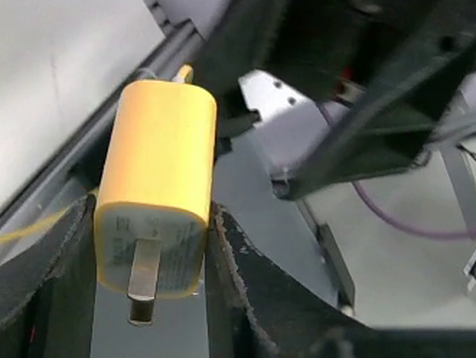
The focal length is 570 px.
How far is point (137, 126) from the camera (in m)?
0.140
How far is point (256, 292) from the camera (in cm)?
9.0
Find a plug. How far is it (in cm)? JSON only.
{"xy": [155, 189], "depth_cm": 12.7}
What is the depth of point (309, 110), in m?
0.866
